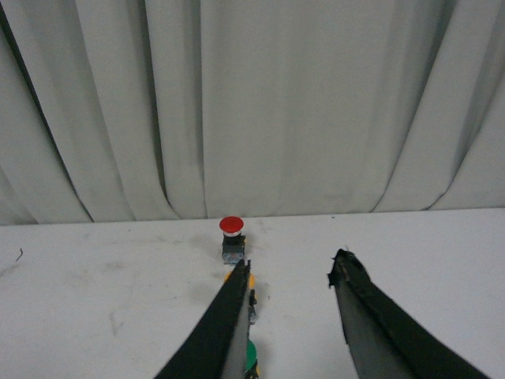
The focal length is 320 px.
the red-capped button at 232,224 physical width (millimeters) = 36
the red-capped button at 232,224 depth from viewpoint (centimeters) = 48
